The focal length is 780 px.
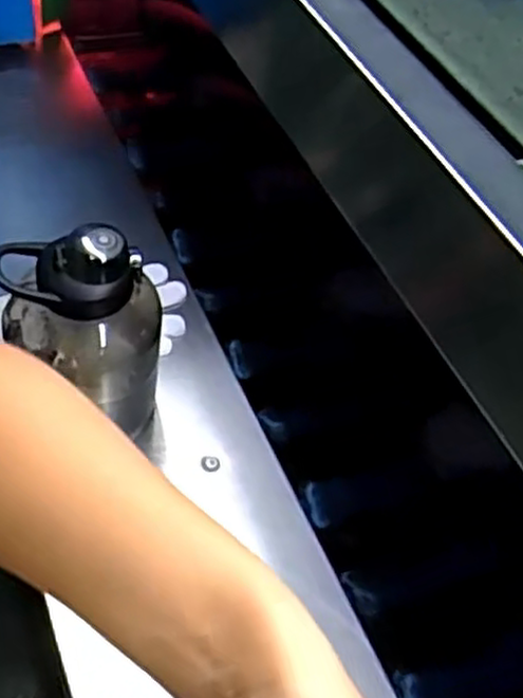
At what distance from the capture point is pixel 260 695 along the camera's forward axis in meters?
0.240

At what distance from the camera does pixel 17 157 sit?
98.0 cm

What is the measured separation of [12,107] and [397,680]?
0.819m

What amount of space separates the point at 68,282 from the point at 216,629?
1.312 ft

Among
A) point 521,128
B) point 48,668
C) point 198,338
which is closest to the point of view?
point 521,128

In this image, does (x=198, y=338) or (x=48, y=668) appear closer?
(x=198, y=338)

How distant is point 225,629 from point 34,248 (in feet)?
1.440

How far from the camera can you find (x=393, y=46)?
469 millimetres

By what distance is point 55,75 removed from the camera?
106.8 cm

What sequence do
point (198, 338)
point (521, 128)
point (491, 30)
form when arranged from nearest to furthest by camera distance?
point (521, 128) → point (491, 30) → point (198, 338)

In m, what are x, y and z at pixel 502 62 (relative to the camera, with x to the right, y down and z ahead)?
(0.150, -0.179, 0.481)

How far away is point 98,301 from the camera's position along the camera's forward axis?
0.605m

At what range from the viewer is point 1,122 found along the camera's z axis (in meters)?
1.002

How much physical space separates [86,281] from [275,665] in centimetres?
41.4

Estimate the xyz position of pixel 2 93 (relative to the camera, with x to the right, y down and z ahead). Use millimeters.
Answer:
(-349, -344, 1027)

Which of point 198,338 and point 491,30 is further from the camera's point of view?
point 198,338

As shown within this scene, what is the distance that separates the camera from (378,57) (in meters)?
0.450

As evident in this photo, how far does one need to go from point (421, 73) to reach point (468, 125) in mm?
50

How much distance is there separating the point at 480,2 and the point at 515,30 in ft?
0.121

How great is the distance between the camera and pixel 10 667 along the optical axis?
1.249 metres

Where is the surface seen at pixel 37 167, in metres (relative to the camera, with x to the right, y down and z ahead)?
(-0.287, -0.232, 0.982)

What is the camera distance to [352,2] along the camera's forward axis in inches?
19.44
